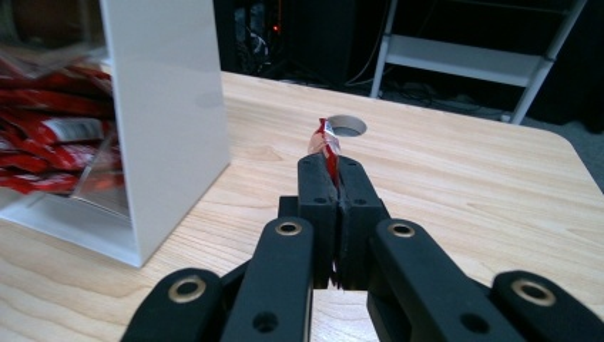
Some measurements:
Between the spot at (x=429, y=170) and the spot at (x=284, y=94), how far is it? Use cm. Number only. 21.4
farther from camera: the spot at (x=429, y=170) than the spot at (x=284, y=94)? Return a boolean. false
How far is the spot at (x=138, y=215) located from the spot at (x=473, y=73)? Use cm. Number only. 174.9
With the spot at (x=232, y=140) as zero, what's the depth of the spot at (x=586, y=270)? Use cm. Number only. -10.8
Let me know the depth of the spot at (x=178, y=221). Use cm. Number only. 23.4
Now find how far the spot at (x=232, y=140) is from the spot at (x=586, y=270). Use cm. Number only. 31.3
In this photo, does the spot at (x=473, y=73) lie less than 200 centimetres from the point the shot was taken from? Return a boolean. true
